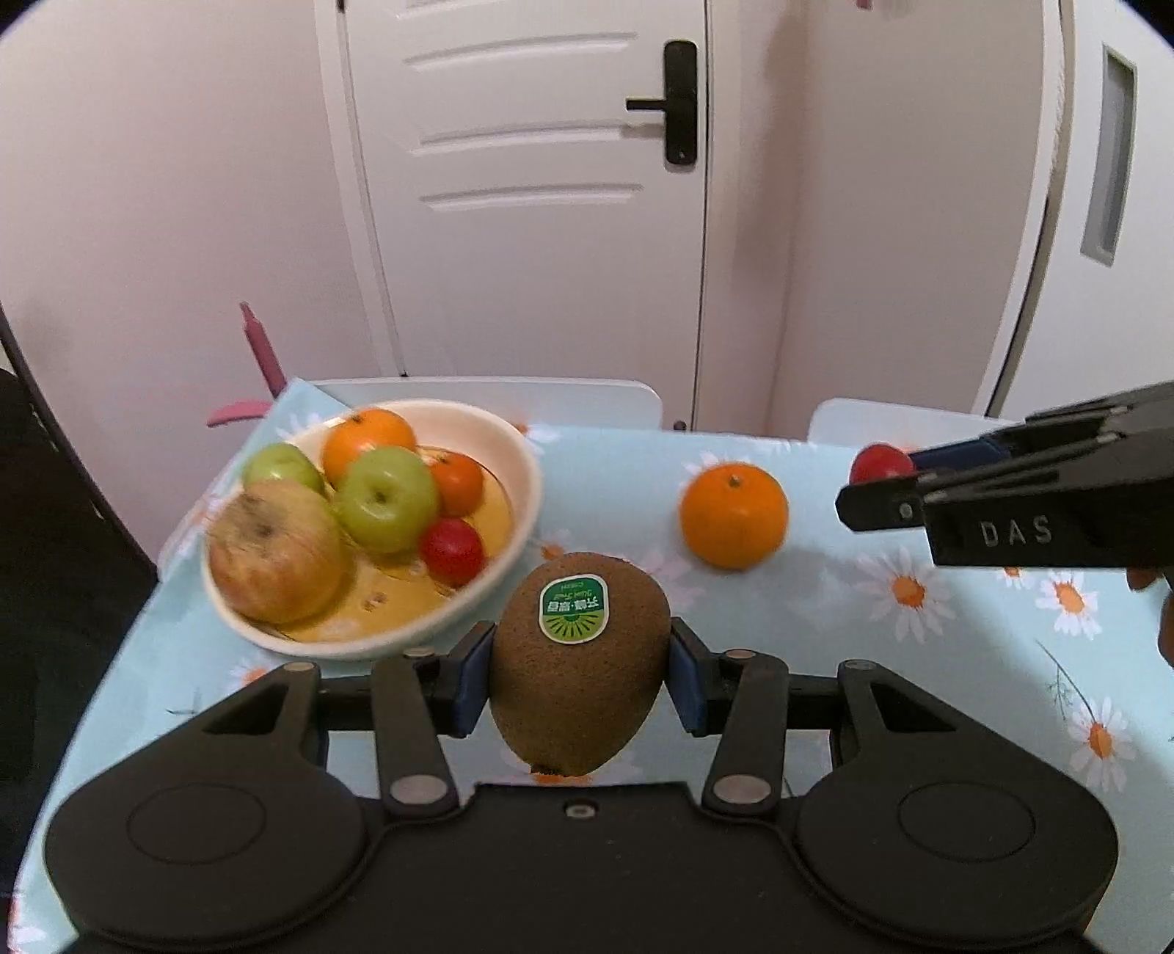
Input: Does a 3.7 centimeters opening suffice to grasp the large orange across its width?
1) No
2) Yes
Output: 1)
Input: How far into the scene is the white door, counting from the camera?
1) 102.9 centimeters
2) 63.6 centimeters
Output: 1)
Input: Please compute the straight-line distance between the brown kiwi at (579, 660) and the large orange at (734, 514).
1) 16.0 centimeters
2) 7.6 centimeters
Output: 1)
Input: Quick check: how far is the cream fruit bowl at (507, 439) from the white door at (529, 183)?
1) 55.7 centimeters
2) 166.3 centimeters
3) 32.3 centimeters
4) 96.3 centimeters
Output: 4)
